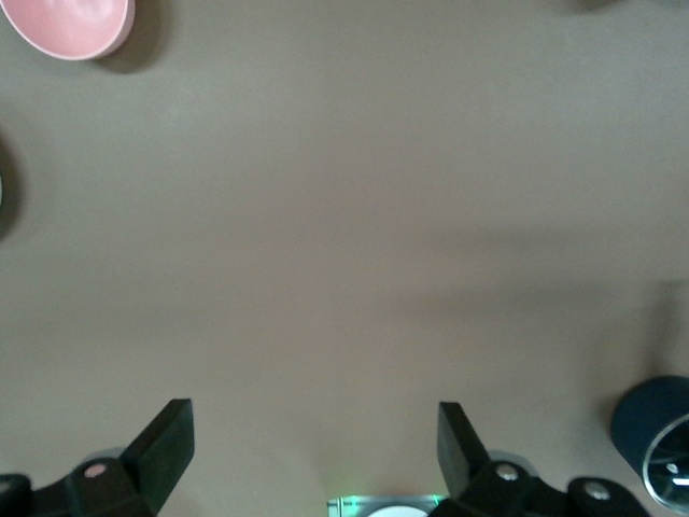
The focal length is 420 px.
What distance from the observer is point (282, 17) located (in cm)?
48.0

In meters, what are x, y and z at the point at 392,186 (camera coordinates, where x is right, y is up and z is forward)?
(0.057, 0.093, 0.529)

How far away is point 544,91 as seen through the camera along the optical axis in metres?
0.498

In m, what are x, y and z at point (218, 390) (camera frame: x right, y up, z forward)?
(-0.190, -0.192, 0.611)

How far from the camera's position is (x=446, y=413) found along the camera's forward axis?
0.453 ft

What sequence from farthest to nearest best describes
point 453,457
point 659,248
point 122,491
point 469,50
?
point 659,248 > point 469,50 > point 453,457 > point 122,491

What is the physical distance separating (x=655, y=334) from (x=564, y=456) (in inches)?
8.98

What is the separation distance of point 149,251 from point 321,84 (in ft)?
1.028

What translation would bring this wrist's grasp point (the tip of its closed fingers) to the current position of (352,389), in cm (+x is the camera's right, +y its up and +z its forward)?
(1.9, -12.9, 44.4)

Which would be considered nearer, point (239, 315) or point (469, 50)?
point (469, 50)

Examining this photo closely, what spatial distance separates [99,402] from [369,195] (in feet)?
1.657

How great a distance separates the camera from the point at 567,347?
0.588 meters

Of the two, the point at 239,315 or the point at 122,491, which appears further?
the point at 239,315

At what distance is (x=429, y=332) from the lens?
582mm

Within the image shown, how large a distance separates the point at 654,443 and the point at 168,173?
70.9 cm

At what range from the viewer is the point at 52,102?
508 mm

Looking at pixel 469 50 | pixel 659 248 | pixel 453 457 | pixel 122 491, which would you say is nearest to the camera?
pixel 122 491

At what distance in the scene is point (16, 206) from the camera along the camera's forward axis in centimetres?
54.3

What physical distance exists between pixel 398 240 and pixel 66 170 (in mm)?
438

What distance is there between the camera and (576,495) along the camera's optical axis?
0.095m

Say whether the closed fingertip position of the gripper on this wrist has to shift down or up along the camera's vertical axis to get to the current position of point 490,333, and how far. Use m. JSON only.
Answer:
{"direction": "down", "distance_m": 0.043}

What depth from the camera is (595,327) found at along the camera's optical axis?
22.80 inches

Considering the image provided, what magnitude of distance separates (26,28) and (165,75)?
0.453 feet

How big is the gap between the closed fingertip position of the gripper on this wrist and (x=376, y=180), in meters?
0.400

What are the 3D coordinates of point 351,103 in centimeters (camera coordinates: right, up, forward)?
(0.5, 18.9, 50.3)

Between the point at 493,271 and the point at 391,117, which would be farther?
the point at 493,271

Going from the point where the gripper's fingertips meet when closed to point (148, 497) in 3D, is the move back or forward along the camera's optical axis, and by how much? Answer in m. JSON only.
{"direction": "back", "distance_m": 0.047}
